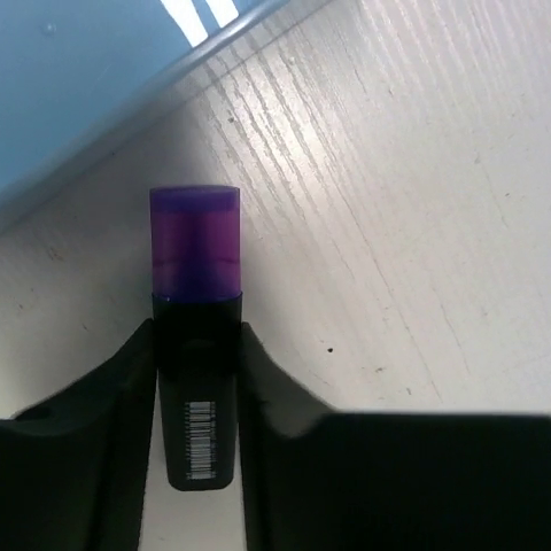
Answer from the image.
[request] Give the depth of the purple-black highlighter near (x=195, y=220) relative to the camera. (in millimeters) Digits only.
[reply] 117
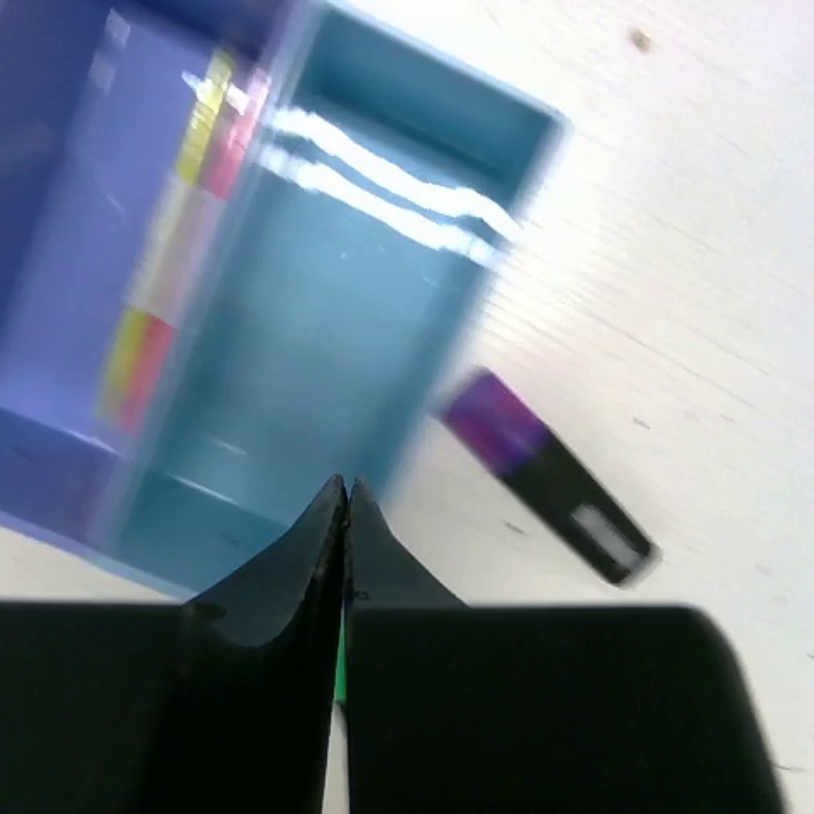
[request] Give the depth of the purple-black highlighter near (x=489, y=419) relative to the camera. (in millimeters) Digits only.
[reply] 250
